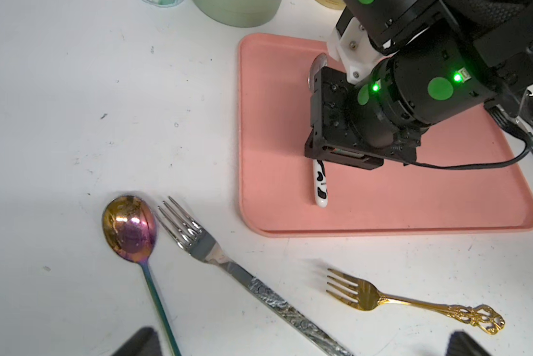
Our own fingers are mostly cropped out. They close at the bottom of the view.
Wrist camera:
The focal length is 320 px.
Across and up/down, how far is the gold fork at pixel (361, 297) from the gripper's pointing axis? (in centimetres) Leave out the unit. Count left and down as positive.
[-5.3, 16.2]

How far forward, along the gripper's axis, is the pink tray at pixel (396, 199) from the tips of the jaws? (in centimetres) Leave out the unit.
25.6

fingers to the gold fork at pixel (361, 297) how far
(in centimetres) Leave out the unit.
23.3

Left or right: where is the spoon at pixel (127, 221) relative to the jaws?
left

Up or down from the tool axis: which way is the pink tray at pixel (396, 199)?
down

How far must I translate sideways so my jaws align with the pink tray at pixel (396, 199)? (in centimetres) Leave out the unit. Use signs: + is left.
-10.5

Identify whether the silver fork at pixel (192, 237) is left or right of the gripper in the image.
left

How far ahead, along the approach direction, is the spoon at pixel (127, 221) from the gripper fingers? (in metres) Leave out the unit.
0.157

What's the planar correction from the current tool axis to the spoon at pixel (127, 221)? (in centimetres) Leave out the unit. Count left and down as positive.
[14.9, 7.7]

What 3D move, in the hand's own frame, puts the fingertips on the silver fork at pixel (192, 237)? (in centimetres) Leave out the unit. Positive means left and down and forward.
[10.5, 10.6, 17.4]

